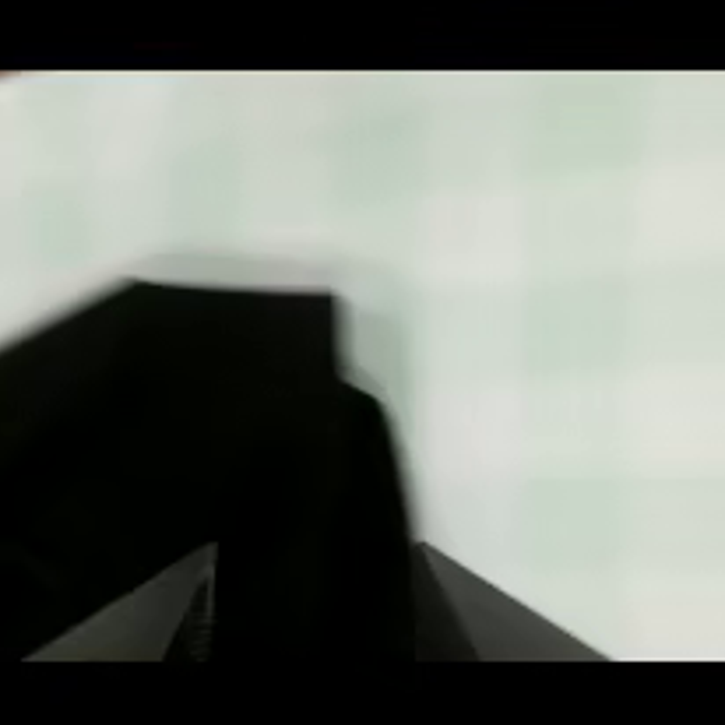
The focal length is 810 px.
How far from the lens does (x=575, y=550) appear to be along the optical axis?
326mm

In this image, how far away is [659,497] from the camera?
312mm

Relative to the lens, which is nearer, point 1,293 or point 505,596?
point 505,596

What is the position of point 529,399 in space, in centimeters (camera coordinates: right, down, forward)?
(6.7, 1.5, 32.8)

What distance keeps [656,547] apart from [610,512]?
0.021m

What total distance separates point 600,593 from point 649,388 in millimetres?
83

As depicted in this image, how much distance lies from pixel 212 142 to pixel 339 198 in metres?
0.068

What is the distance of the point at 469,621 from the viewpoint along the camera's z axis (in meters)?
0.148

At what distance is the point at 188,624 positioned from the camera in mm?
157

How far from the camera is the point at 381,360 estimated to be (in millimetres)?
346

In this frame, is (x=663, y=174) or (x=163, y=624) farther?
(x=663, y=174)

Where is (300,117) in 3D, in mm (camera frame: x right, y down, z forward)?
(-27, -106, 356)

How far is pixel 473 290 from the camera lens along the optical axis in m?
0.334

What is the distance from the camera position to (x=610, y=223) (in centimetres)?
31.8

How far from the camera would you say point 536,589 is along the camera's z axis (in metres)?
0.329

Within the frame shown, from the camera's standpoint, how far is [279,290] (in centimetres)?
35.6

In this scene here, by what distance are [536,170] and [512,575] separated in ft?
0.533

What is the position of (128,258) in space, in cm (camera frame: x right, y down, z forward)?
(-11.2, -5.0, 38.3)

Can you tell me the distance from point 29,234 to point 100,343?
0.082 metres
